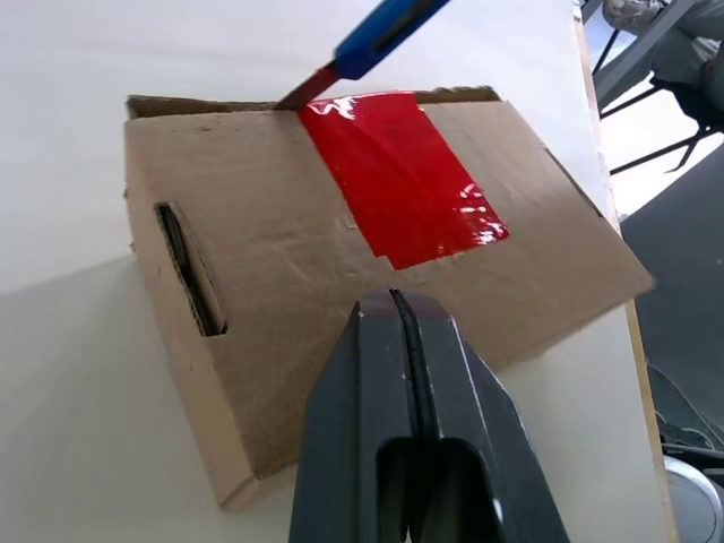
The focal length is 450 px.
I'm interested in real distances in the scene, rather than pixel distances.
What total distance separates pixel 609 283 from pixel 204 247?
0.113 meters

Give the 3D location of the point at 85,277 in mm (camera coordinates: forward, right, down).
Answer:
(130, -81, 1)

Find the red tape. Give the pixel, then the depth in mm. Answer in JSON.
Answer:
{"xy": [402, 174], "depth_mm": 126}

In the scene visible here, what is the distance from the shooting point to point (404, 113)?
137mm

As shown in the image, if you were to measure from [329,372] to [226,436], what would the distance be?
0.029m

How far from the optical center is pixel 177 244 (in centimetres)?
9.6

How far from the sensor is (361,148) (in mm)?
125

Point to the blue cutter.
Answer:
(379,27)

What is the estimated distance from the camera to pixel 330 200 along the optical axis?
11.3 cm

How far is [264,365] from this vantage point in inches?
3.43

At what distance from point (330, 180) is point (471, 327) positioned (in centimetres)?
5.1

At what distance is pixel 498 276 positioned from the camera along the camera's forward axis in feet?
0.386

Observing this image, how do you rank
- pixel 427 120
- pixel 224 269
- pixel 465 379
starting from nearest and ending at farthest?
1. pixel 465 379
2. pixel 224 269
3. pixel 427 120

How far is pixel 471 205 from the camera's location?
0.422ft

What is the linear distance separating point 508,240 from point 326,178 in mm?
54

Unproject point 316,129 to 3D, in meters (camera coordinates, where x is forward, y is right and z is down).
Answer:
(0.122, -0.013, -0.039)

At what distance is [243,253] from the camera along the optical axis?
9.8 centimetres

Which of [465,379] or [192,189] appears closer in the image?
[465,379]
